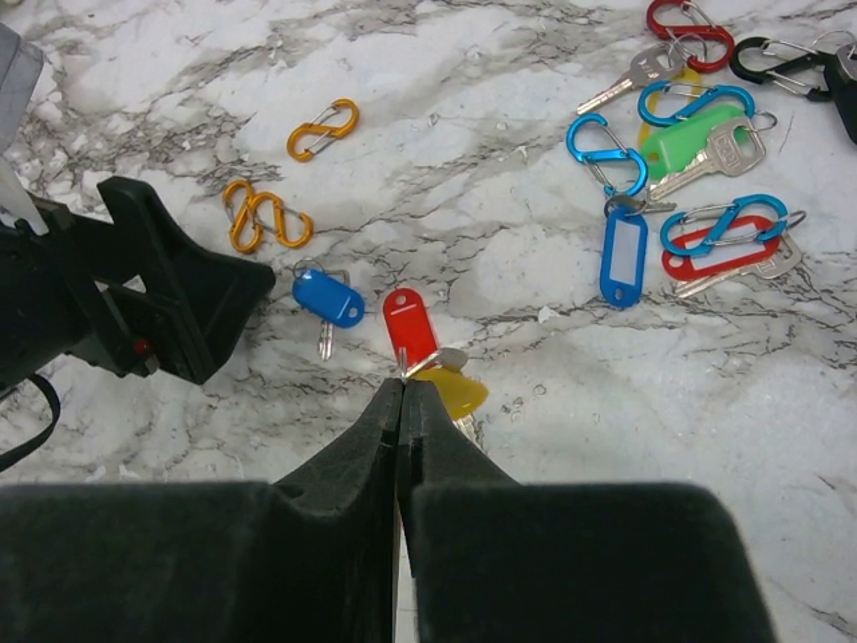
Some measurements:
Would pushing the red-tagged key at (406, 315) to the left, as seen from the camera, move it toward the green-tagged key at (671, 148)?

no

Is this statement true or false: the green-tagged key at (671, 148) is not to the left of the red-tagged key at (406, 315)?

true

After mirroring the image top-to-bottom, which would appear higher, the green-tagged key at (671, 148) or the glossy blue-tagged key at (331, 300)?

the glossy blue-tagged key

